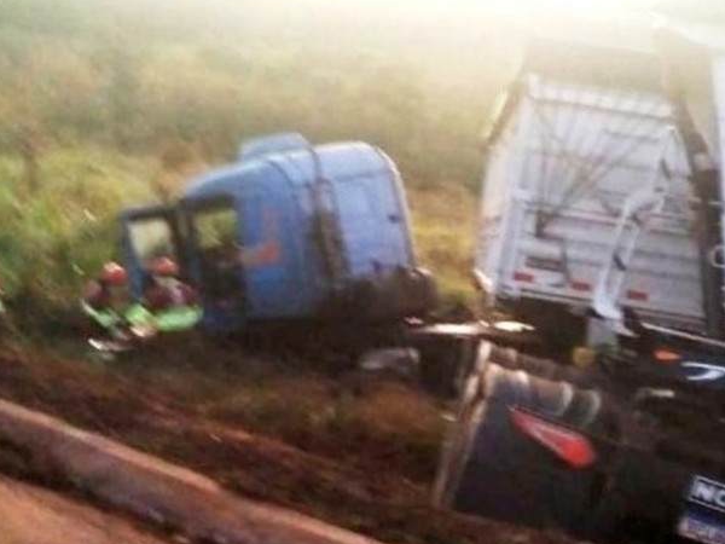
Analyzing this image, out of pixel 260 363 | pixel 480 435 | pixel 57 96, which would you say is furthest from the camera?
pixel 57 96

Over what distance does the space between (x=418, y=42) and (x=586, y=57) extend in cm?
3127

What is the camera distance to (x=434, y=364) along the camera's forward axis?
12.9m

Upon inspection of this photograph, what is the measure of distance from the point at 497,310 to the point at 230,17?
32.2 meters

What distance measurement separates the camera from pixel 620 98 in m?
11.2

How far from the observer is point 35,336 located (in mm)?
13405

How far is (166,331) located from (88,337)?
606 millimetres

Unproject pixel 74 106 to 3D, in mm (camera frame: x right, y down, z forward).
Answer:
(-4417, -2527, 27584)

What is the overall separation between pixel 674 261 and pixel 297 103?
65.7 feet

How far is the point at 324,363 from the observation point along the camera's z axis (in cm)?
1351

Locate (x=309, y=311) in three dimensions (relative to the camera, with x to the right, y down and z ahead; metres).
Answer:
(-0.41, 0.30, 13.87)

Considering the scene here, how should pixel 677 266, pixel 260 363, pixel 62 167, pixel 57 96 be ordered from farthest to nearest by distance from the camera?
pixel 57 96
pixel 62 167
pixel 260 363
pixel 677 266

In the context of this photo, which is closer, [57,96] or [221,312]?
[221,312]

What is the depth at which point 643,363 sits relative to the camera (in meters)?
8.95

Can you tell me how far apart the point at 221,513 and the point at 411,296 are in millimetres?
6496

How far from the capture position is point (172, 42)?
37.5 meters

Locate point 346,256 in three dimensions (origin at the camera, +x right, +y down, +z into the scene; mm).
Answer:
(-128, -118, 14034)

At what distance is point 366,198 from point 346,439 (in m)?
4.46

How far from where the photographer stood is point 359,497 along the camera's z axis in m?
8.16

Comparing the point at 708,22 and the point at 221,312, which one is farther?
the point at 221,312

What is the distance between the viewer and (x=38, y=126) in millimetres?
25340

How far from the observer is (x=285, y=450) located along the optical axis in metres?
9.29

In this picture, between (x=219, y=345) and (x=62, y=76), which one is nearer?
(x=219, y=345)
